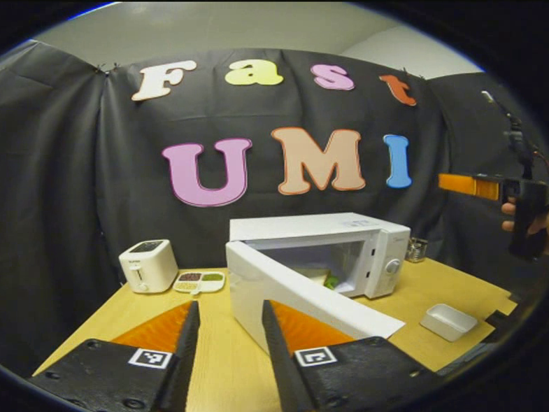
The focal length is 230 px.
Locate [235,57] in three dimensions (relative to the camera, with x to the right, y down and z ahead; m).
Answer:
(-0.113, -0.668, 0.691)

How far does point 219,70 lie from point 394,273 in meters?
0.94

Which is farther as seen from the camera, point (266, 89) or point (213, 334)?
point (266, 89)

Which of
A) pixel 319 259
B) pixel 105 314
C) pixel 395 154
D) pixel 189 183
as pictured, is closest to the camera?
pixel 105 314

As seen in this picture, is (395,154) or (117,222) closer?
(117,222)

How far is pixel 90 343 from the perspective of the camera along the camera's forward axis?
52 mm

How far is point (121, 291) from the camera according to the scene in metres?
0.51

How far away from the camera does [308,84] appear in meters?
0.75

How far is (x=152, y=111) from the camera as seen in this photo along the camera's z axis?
670mm

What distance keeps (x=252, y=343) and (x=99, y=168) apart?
819 millimetres

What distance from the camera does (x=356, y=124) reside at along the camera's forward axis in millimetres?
797

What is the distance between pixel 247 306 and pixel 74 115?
89.8cm

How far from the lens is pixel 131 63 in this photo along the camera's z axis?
62.0 cm

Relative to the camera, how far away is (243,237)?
1.401 ft

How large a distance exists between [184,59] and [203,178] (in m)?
0.58

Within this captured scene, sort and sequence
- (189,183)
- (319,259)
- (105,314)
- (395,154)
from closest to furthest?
1. (105,314)
2. (319,259)
3. (189,183)
4. (395,154)

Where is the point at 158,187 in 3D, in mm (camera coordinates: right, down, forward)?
(-403, -81, 706)

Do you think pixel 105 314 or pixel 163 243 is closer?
pixel 105 314

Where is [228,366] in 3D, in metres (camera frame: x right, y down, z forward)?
(-0.062, 0.313, 0.285)

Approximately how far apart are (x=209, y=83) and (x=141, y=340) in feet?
2.85

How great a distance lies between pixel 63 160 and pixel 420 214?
1463 millimetres

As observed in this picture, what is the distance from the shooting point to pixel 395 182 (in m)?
0.85

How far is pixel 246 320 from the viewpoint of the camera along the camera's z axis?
0.37 metres
